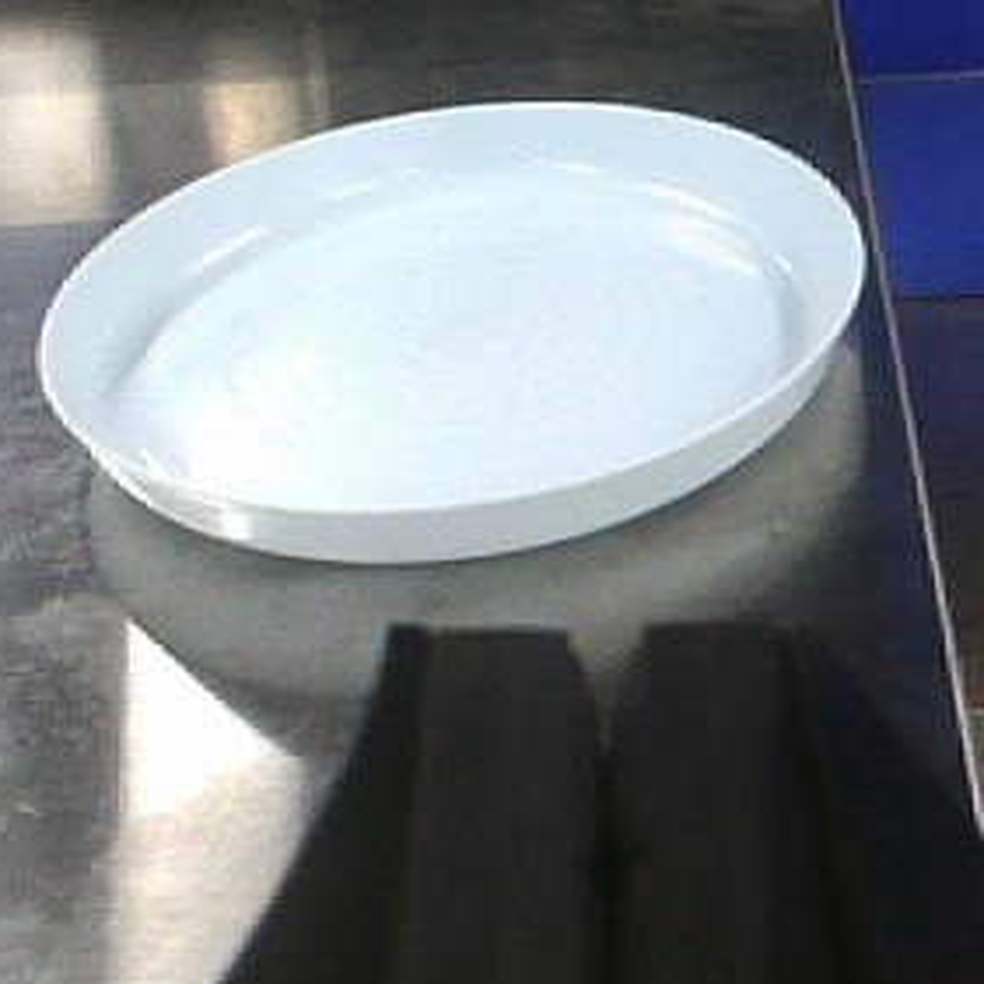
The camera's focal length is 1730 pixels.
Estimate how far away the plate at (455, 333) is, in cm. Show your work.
Real size: about 17.3 cm
Opposite edges: (47, 392), (861, 276)
Size in pixels = sqrt((861 - 47)^2 + (392 - 276)^2) = 822 px
Distance from the camera = focal length * real size / size in pixels = 1730 * 17.3 / 822 = 36.4 cm
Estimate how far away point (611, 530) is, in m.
0.333
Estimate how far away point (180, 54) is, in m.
0.583
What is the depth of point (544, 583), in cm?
31.9
